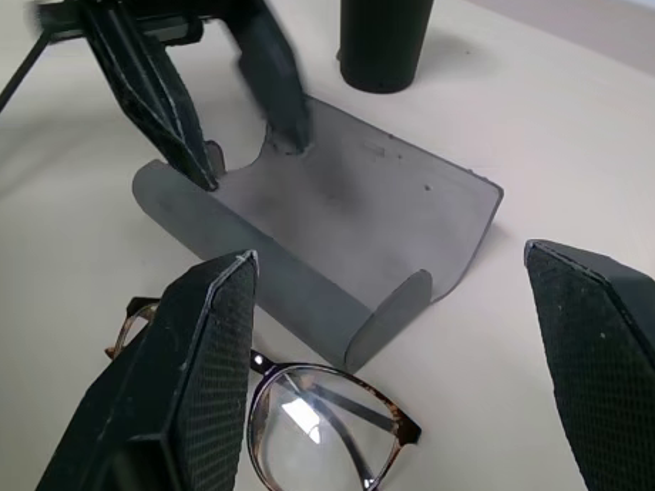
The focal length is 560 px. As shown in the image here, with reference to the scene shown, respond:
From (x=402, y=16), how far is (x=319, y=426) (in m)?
0.286

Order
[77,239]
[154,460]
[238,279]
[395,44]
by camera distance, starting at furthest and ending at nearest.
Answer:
[395,44] → [77,239] → [238,279] → [154,460]

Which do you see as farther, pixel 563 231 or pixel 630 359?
pixel 563 231

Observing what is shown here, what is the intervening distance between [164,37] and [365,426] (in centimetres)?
16.7

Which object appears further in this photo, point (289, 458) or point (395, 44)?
point (395, 44)

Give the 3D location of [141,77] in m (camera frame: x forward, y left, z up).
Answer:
(0.184, 0.061, 0.056)

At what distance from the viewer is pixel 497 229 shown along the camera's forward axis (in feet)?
0.945

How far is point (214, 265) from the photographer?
90mm

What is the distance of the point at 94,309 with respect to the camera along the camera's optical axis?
0.242 metres

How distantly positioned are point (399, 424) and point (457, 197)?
115 millimetres

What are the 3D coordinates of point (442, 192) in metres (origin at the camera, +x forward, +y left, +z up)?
(0.271, -0.055, 0.026)

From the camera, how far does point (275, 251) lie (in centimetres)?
23.9

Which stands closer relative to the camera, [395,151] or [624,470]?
[624,470]

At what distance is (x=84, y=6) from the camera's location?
193 mm

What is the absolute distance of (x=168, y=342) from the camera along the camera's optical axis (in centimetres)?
7.0

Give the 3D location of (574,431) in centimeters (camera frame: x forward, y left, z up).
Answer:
(8.2, -3.6, -2.7)

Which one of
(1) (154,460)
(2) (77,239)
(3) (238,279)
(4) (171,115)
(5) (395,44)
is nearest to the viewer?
(1) (154,460)

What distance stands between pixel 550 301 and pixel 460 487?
0.119 metres

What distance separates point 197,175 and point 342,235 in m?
0.104

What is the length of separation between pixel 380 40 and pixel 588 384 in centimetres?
35.1

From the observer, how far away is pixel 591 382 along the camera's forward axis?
0.076 meters

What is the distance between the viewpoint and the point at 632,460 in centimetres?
6.7

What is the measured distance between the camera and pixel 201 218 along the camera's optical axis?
0.839ft
